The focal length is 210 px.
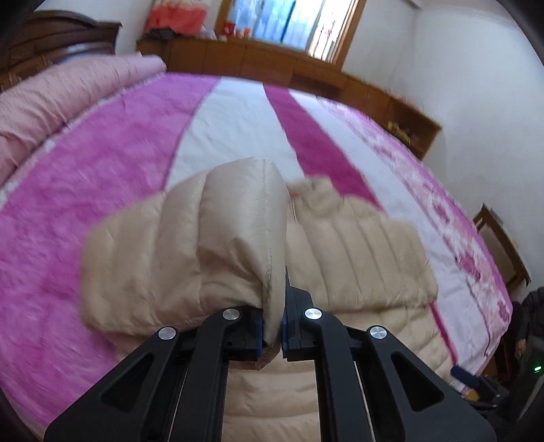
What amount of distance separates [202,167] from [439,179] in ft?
6.954

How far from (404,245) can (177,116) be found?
0.657 m

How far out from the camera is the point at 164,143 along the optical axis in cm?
41.3

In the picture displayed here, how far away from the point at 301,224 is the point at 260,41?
2097 mm

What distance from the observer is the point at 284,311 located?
83mm

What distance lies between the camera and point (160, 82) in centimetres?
86.7

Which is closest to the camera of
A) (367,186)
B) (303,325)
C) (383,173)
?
(303,325)

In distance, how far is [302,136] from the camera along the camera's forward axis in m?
0.614

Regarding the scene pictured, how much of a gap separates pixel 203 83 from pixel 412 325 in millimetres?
1327

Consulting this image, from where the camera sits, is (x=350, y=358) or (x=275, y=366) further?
(x=275, y=366)

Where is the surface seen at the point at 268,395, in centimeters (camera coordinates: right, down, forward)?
(-0.2, 15.5, 14.1)

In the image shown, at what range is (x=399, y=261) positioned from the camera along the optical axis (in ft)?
0.898

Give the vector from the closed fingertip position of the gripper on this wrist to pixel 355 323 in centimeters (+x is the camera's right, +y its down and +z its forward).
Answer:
(10.1, 8.5, 8.5)

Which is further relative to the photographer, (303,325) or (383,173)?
(383,173)

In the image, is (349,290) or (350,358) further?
(349,290)

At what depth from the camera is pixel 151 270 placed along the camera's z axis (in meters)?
0.108

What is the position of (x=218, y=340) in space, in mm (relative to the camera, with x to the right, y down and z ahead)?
(-17, 40, 61)

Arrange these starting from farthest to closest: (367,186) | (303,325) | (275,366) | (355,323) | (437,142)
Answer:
(437,142), (367,186), (355,323), (275,366), (303,325)

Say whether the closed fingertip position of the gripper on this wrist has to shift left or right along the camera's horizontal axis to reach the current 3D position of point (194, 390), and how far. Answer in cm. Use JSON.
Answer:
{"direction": "left", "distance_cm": 2.0}

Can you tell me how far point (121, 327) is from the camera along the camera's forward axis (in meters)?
0.091

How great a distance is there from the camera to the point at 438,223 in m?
0.485

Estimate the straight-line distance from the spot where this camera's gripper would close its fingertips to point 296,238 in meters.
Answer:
0.137

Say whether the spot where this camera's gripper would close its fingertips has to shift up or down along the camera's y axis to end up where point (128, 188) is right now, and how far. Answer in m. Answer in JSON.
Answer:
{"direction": "up", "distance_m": 0.093}

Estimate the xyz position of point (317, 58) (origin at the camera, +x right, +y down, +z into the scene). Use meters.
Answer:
(0.507, -1.754, 1.705)

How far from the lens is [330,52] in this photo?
6.412 ft

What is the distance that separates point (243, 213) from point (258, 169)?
0.040 metres

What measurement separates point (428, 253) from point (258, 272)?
46.4 centimetres
